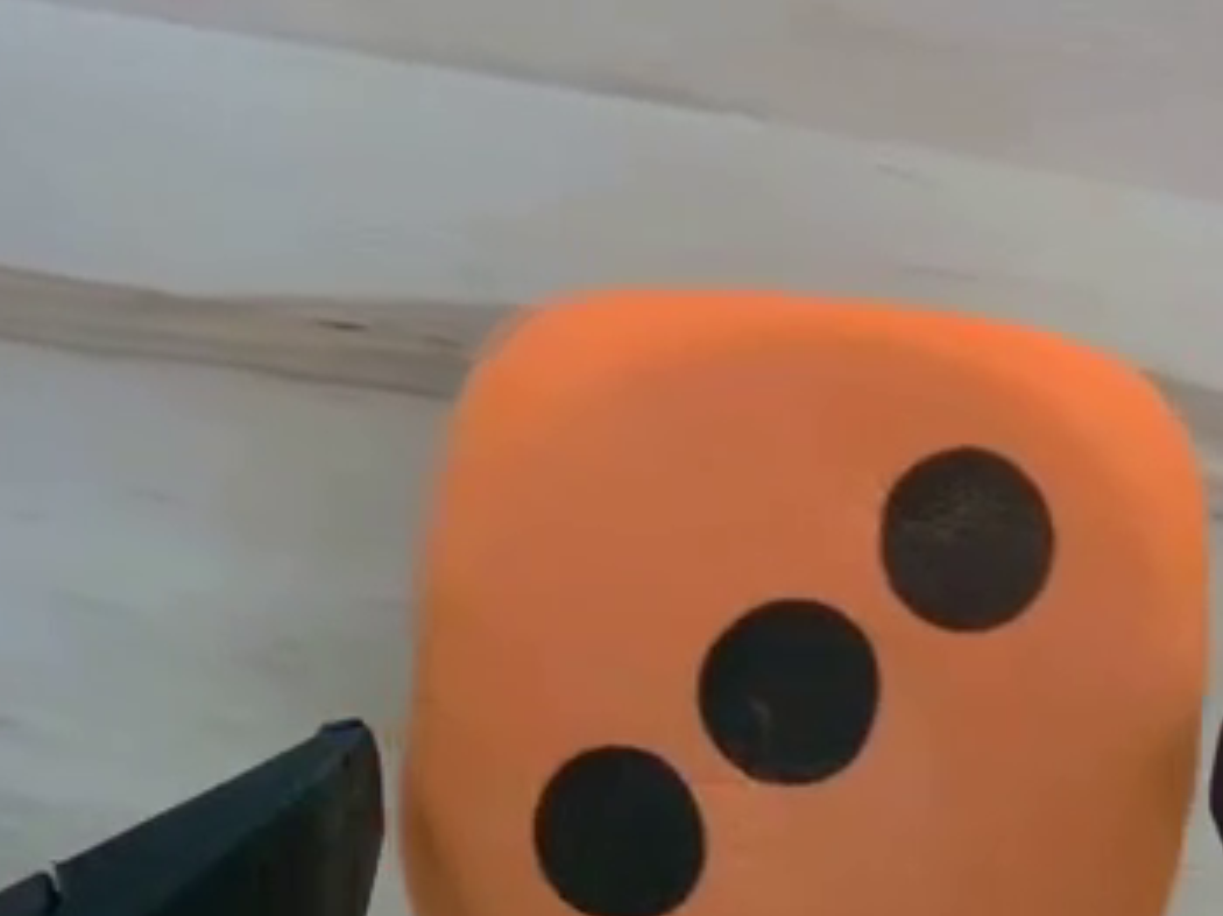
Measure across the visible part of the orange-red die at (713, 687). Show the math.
Physical size ≈ 7.6 cm
Endpoints: (421, 665), (1198, 725)
Size in pixels = √((1198 - 421)² + (725 - 665)²) = 779 px
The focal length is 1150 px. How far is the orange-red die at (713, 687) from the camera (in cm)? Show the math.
Depth = focal length · physical size / size in pixels = 1150 · 7.6 / 779 = 11.2 cm
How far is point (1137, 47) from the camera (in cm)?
18.4
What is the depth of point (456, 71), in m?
0.19
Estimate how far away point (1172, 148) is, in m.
0.18
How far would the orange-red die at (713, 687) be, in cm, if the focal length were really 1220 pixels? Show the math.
Depth = focal length · physical size / size in pixels = 1220 · 7.6 / 779 = 11.9 cm
